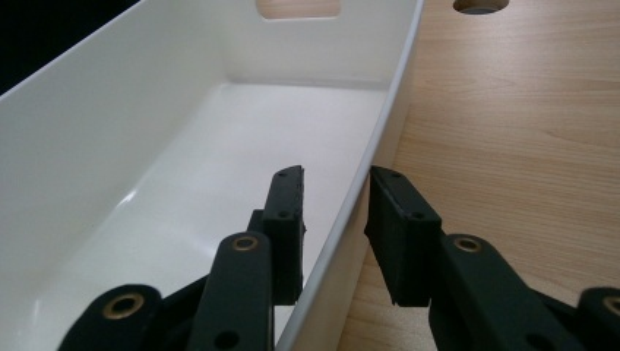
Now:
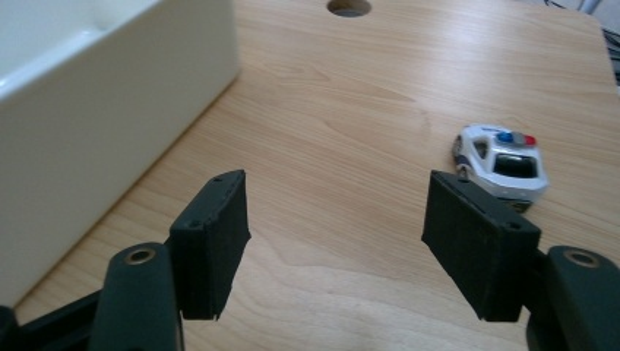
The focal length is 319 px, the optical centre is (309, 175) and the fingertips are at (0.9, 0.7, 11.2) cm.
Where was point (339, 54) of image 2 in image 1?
[507, 54]
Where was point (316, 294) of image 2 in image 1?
out of view
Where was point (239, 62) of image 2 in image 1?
[411, 85]
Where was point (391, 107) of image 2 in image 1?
[616, 99]
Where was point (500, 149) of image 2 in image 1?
out of view
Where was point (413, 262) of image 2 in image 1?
out of view
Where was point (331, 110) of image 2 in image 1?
[543, 117]
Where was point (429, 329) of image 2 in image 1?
out of view
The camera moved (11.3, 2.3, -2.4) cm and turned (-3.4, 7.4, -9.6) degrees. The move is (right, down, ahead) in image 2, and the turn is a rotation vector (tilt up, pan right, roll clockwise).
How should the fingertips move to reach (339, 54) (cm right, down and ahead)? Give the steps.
In image 1: (507, 54)
Lens distortion: small
With the camera's turn undone = (507, 54) rotated by (3.4, -7.4, 9.6) degrees = (475, 71)
Shift in x = 475 - 339 = 136 px
Pixels from centre = 475 - 309 = 166 px
Depth = (focal length × move right - pixels from centre × move ahead) / shift = (319 × 11.3 - 166 × (-2.4)) / 136 = (3604.7 - (-398.4)) / 136 = 4003.1 / 136 = 29.4 cm
Right of the camera = (x - centre x) × depth / focal length = (339 - 309) × 29.4 / 319 = 2.8 cm
Down from the camera = (y - centre y) × depth / focal length = (54 - 175) × 29.4 / 319 = -11.2 cm
From the fingertips = (right, down, depth) - fingertips = (2.8, -11.2, 29.4) - (0.9, 0.7, 11.2) = (1.9, -11.9, 18.2) cm
Between the fingers? no
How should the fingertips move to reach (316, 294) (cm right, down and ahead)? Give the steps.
In image 1: out of view, so can't triangulate
Depth ≈ 16.1 cm
Right of the camera = (x - centre x) × depth / focal length = (316 - 309) × 16.1 / 319 = 0.4 cm
Down from the camera = (y - centre y) × depth / focal length = (294 - 175) × 16.1 / 319 = 6.0 cm
From the fingertips = (right, down, depth) - fingertips = (0.4, 6.0, 16.1) - (0.9, 0.7, 11.2) = (-0.5, 5.3, 4.9) cm
Between the fingers? no
